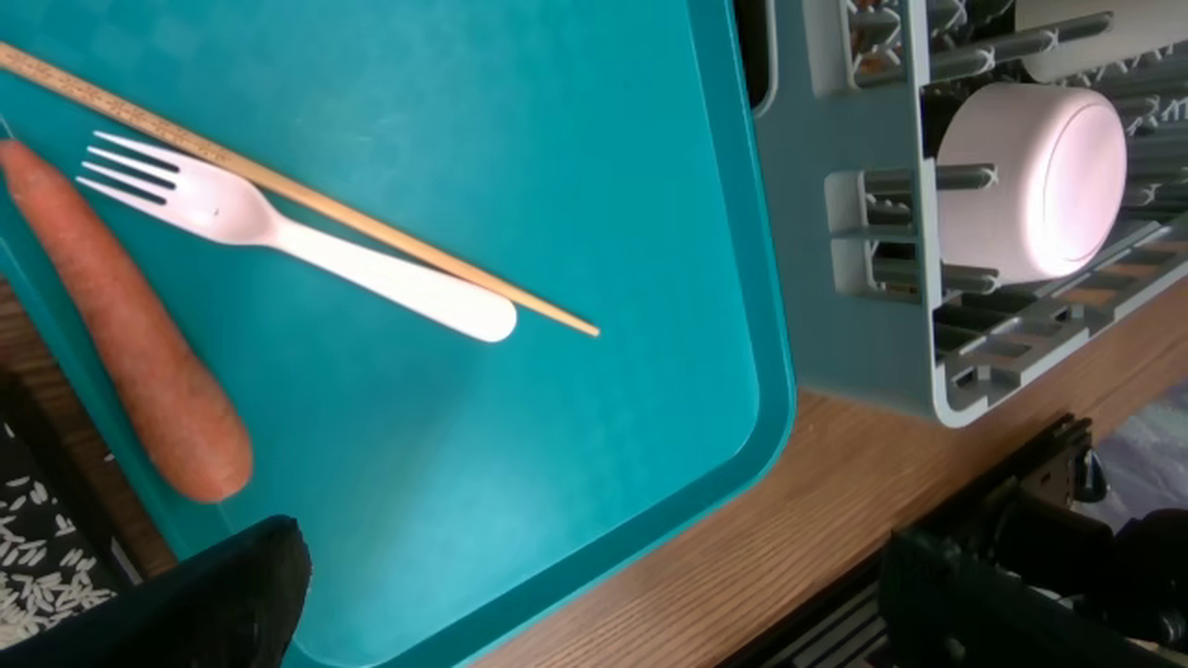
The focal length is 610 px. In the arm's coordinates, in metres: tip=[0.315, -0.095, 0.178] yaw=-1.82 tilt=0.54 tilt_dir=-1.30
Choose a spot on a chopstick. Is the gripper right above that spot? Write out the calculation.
Chopstick: at (30, 67)
Spot straight below the gripper: (392, 339)
Error right in the image ~ -0.104 m
Error up in the image ~ 0.096 m
Image right, in the arm's axes = (cos(yaw), sin(yaw)) = (cos(-1.82), sin(-1.82)) = (-0.247, -0.969)
Image up, in the arm's axes = (-sin(yaw), cos(yaw)) = (0.969, -0.247)
Move = error right * image right + error up * image up = -0.104 * (-0.247, -0.969) + 0.096 * (0.969, -0.247) = (0.119, 0.077) m
Goal = tip + move = (0.315, -0.095) + (0.119, 0.077) = (0.434, -0.018) m
Distance to move = sqrt(0.119**2 + 0.077**2) = 0.142 m
Lined up (within 0.02 m)? 0.142 >= 0.02, so no
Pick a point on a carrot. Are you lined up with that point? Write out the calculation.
Carrot: at (188, 425)
Spot straight below the gripper: (392, 339)
Error right in the image ~ -0.073 m
Error up in the image ~ -0.018 m
Image right, in the arm's axes = (cos(yaw), sin(yaw)) = (cos(-1.82), sin(-1.82)) = (-0.247, -0.969)
Image up, in the arm's axes = (-sin(yaw), cos(yaw)) = (0.969, -0.247)
Move = error right * image right + error up * image up = -0.073 * (-0.247, -0.969) + (-0.018) * (0.969, -0.247) = (0.001, 0.075) m
Goal = tip + move = (0.315, -0.095) + (0.001, 0.075) = (0.316, -0.020) m
Distance to move = sqrt(0.001**2 + 0.075**2) = 0.075 m
Lined up (within 0.02 m)? 0.075 >= 0.02, so no
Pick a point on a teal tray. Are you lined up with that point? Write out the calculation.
Teal tray: at (526, 127)
Spot straight below the gripper: (392, 339)
Error right in the image ~ 0.061 m
Error up in the image ~ 0.091 m
Image right, in the arm's axes = (cos(yaw), sin(yaw)) = (cos(-1.82), sin(-1.82)) = (-0.247, -0.969)
Image up, in the arm's axes = (-sin(yaw), cos(yaw)) = (0.969, -0.247)
Move = error right * image right + error up * image up = 0.061 * (-0.247, -0.969) + 0.091 * (0.969, -0.247) = (0.073, -0.082) m
Goal = tip + move = (0.315, -0.095) + (0.073, -0.082) = (0.388, -0.177) m
Distance to move = sqrt(0.073**2 + (-0.082)**2) = 0.110 m
Lined up (within 0.02 m)? 0.110 >= 0.02, so no
